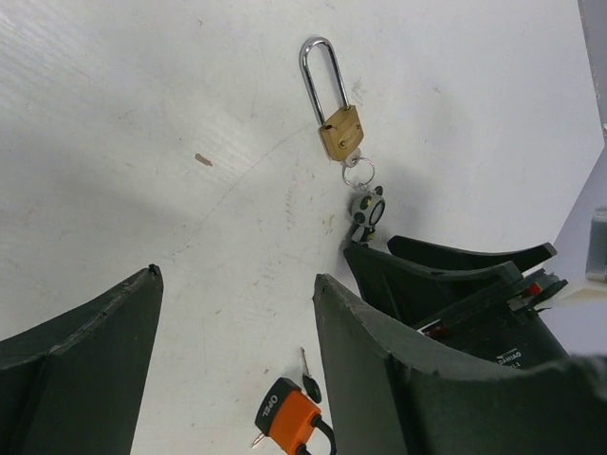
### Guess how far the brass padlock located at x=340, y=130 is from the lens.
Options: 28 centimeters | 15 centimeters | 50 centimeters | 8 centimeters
28 centimeters

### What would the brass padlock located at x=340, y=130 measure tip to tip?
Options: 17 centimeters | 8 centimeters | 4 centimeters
8 centimeters

